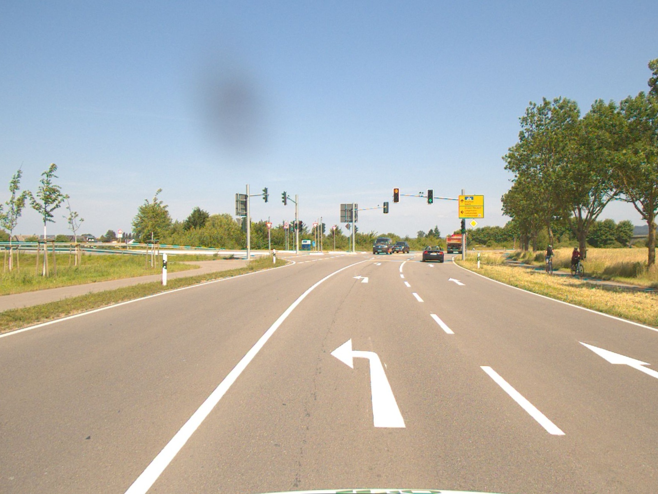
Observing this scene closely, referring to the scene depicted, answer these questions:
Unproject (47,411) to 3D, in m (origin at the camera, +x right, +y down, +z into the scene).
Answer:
(-2.51, 1.40, 6.04)

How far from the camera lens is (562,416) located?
5.94m

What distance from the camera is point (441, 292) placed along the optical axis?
67.2 ft

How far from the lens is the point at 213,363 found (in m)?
8.41

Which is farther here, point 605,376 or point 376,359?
point 376,359

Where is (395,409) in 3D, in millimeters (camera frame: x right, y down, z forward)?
(612, 1430, 6128)

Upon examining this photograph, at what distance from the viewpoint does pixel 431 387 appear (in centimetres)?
713

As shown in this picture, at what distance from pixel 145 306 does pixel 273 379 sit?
8.75m

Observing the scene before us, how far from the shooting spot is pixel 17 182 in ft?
129

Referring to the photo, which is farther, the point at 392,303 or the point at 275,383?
the point at 392,303

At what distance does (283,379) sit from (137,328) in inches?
198

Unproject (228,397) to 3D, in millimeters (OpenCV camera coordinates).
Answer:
(-986, 1405, 6546)

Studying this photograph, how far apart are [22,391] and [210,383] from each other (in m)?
1.85

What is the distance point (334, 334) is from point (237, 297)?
24.5ft

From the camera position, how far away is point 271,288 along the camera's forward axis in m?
21.6

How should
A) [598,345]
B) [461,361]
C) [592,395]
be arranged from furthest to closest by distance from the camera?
[598,345] > [461,361] > [592,395]

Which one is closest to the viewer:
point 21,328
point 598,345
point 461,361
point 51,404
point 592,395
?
point 51,404

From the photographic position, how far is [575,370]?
319 inches

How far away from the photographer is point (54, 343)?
9818 mm

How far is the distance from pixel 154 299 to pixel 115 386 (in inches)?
414

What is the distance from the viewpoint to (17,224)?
3938cm

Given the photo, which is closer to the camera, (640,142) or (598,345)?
(598,345)

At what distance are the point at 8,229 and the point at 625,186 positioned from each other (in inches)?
1346
